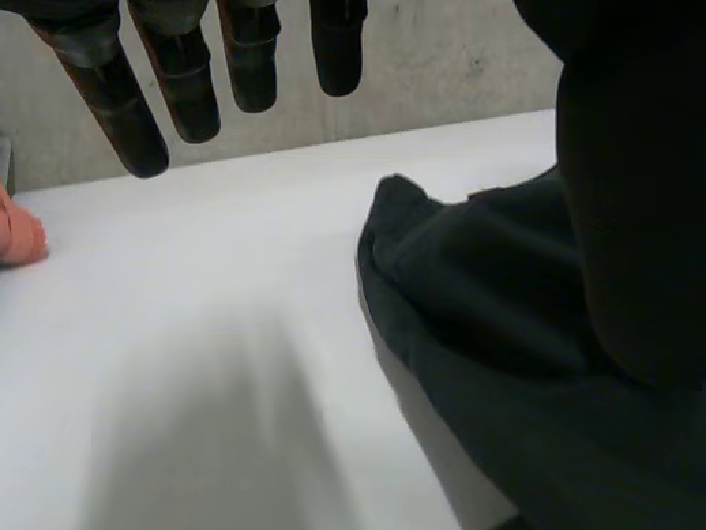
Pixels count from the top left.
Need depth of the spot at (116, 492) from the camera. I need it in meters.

0.211 m.

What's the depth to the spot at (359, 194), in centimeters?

49.5 cm.

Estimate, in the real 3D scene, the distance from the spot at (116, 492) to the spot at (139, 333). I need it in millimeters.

111 mm.

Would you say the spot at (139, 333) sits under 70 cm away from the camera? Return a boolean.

True

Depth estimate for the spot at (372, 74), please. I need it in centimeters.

70.2 cm.

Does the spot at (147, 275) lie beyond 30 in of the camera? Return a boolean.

False

